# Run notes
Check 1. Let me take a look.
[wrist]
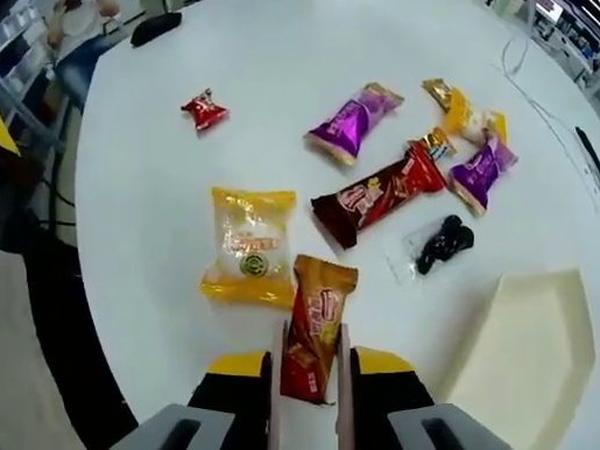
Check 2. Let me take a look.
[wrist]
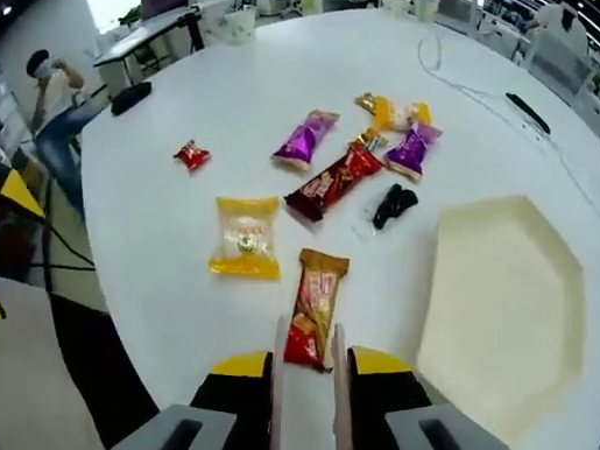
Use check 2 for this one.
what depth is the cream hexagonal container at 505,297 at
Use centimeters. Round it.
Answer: 15 centimeters
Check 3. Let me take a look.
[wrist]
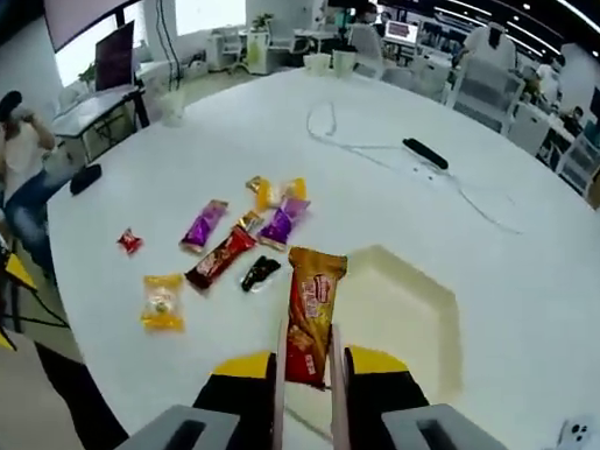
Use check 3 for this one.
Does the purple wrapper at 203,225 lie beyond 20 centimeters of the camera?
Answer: Yes
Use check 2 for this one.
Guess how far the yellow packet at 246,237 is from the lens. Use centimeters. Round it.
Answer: 18 centimeters
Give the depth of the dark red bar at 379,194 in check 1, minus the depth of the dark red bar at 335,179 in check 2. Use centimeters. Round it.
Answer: -6 centimeters
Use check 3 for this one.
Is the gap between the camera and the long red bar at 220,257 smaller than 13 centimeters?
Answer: No
